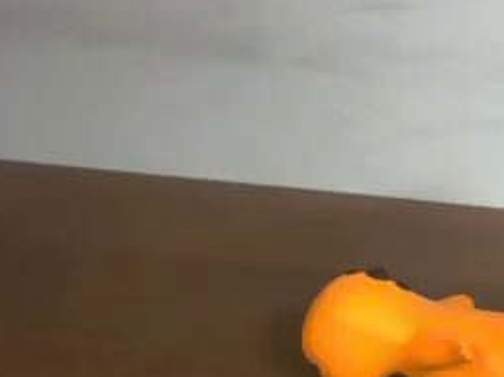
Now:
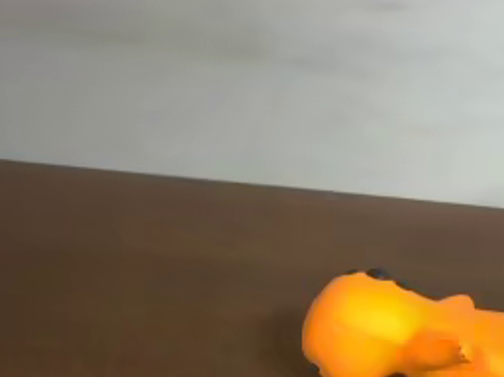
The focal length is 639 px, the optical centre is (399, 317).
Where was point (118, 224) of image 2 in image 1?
[118, 224]
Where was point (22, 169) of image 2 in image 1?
[22, 169]
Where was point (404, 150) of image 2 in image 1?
[404, 150]
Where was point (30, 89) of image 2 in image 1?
[30, 89]
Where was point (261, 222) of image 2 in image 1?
[261, 223]
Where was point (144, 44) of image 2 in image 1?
[144, 44]
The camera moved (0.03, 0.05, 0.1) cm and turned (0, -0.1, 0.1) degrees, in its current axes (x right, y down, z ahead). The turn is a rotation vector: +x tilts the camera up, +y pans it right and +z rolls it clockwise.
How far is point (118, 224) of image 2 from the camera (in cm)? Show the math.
Same point in image 1: (118, 224)
Lens distortion: small
With the camera's turn undone = (118, 224) rotated by (0, 0.1, -0.1) degrees = (119, 225)
Shift in x = 119 − 118 = 1 px, too small to triangulate
Depth ≈ 52.3 cm
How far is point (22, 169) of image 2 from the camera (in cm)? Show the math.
Same point in image 1: (22, 169)
Lens distortion: small
With the camera's turn undone = (22, 169) rotated by (0, 0.1, -0.1) degrees = (23, 170)
Shift in x = 23 − 22 = 1 px, too small to triangulate
Depth ≈ 59.7 cm
